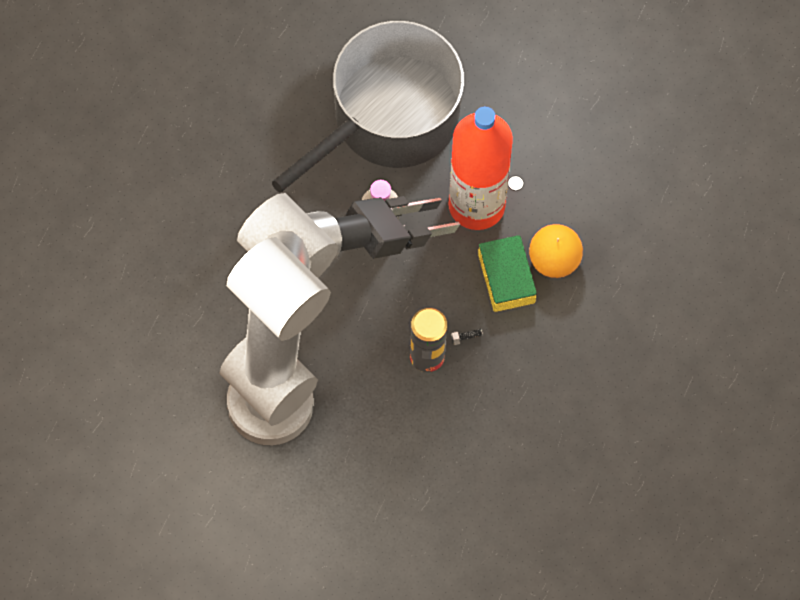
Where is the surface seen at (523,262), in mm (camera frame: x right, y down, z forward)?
(188, -57, 4834)

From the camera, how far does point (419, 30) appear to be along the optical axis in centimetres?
491.3

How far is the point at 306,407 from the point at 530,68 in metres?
0.680

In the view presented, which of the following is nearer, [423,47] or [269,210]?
[269,210]

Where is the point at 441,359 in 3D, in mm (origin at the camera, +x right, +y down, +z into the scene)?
(62, 89, 4778)

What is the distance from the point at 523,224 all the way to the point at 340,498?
52.7cm

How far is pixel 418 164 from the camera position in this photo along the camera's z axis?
194.33 inches

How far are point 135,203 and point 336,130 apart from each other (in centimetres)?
33.9

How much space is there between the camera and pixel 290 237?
4.464 m

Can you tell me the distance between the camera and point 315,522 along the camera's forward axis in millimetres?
4710

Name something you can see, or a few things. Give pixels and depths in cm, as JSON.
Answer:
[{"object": "pot", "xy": [391, 98], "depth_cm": 497.5}, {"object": "can", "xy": [428, 339], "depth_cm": 468.2}]

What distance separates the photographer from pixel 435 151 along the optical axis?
4923mm

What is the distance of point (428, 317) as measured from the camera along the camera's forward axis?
4693 millimetres

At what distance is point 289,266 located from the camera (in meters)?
4.376

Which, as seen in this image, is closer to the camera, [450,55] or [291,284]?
[291,284]

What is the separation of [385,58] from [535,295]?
1.552 ft

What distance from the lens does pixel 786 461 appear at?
15.608 ft
